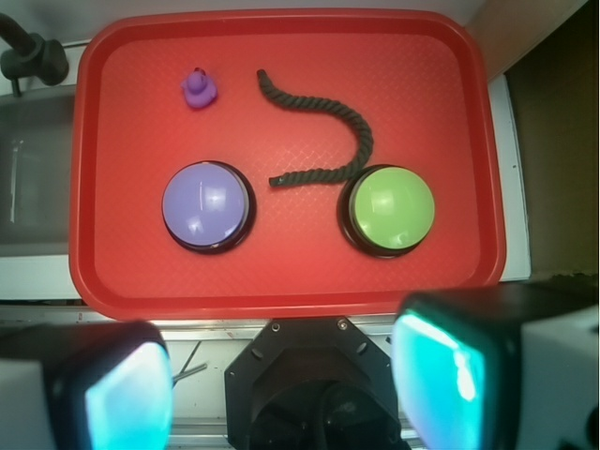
How far away from the viewer does the red tray located at <281, 282> sit in millimetres? Digits only. -> 288
How far would I have to move to get from the surface at <216, 188> to the small purple duck located at <199, 89> in a straight line in millimetres? Digits only. -> 100
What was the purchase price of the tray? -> The photo cannot show that.
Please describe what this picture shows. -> A red tray seen from above holds a small purple duck, a dark twisted rope, and two round domed buttons, one purple and one green, with parts of a gripper visible at the bottom edge.
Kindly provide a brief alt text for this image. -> Overhead view of a red tray holding a toy duck, a piece of rope and two round buttons.
